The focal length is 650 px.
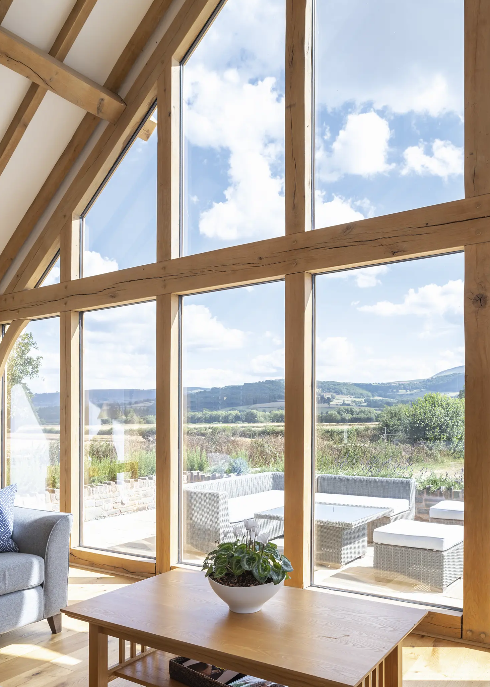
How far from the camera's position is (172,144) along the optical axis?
494 cm

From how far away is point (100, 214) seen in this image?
548 centimetres

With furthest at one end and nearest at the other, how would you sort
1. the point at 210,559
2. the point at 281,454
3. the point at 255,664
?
1. the point at 281,454
2. the point at 210,559
3. the point at 255,664

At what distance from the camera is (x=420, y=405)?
374 cm

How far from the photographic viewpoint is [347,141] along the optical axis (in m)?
4.10

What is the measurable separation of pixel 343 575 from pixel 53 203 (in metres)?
3.97

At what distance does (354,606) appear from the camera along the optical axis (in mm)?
2654

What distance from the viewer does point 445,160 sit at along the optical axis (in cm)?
371

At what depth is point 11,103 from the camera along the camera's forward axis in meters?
5.01

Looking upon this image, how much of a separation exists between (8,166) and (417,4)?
11.2ft

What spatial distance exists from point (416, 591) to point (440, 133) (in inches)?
103

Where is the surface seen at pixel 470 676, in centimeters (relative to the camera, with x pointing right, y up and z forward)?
(105, -154, 304)

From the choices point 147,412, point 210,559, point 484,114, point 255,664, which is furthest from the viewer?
point 147,412

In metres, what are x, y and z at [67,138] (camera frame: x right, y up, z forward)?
(-1.51, 1.74, 5.48)

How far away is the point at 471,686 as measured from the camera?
9.66ft

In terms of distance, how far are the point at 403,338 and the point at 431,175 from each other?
0.96 meters

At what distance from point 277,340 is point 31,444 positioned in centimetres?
291

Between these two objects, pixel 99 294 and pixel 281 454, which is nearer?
pixel 281 454

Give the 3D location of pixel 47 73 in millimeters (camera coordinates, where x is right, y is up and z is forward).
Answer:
(-1463, 1992, 4755)

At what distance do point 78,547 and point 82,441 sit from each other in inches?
33.7

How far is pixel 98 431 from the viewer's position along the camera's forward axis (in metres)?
5.39

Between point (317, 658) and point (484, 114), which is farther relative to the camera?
point (484, 114)

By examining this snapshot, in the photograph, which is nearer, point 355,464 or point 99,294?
point 355,464
